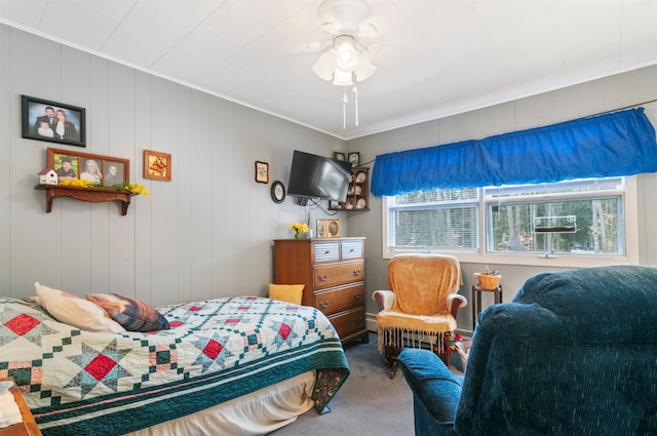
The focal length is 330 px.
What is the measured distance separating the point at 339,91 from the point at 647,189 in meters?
2.72

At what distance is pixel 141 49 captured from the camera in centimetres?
246

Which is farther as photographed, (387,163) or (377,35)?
(387,163)

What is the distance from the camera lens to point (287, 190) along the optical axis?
366cm

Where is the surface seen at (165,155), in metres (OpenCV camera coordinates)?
(-1.40, -0.54, 2.87)

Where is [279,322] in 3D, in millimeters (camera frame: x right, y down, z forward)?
(-342, 734, 2340)

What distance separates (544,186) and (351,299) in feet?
7.40

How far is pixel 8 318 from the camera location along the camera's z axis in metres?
1.48

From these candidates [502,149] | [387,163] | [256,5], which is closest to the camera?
[256,5]

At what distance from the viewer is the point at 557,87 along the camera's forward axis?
3088mm

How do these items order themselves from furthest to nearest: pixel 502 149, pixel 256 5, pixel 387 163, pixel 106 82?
pixel 387 163
pixel 502 149
pixel 106 82
pixel 256 5

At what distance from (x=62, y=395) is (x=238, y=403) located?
0.94 m

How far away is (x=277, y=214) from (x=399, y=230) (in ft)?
5.19

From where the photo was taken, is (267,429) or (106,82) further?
(106,82)

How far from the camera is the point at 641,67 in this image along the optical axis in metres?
2.73

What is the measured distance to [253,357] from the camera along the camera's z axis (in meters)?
2.10

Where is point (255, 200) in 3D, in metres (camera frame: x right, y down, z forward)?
(-0.78, -0.19, 3.56)

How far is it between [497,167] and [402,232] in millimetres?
1349

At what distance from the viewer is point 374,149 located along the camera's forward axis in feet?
14.6

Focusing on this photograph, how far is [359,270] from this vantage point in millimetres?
3908

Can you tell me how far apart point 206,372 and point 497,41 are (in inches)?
114

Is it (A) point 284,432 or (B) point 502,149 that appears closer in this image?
(A) point 284,432

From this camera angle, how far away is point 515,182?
3252 mm
